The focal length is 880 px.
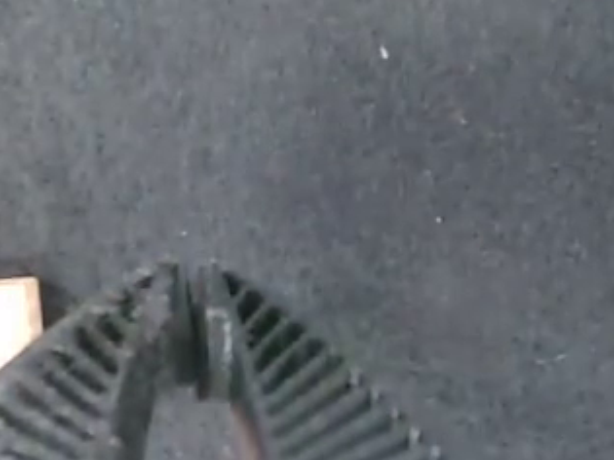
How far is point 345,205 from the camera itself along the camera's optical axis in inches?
5.82

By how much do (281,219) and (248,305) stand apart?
0.101ft

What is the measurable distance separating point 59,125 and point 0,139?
0.01 m

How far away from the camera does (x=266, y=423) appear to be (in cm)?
9.7

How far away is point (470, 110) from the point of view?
0.482 feet

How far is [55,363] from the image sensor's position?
10.2 centimetres

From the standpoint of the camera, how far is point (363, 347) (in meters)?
0.15

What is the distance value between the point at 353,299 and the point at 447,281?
0.053ft

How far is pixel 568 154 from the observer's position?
148mm

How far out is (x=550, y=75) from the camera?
14.7cm

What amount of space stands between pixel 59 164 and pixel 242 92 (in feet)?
0.11

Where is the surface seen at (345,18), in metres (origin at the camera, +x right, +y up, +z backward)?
(0.007, 0.035, -0.145)

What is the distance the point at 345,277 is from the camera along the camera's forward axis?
0.15 m

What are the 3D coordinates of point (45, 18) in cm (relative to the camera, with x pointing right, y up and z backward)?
(-4.4, 3.5, -14.4)

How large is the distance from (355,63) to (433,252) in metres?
0.03

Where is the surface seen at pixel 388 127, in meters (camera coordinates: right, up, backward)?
(0.014, 0.017, -0.147)

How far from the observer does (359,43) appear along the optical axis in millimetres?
146
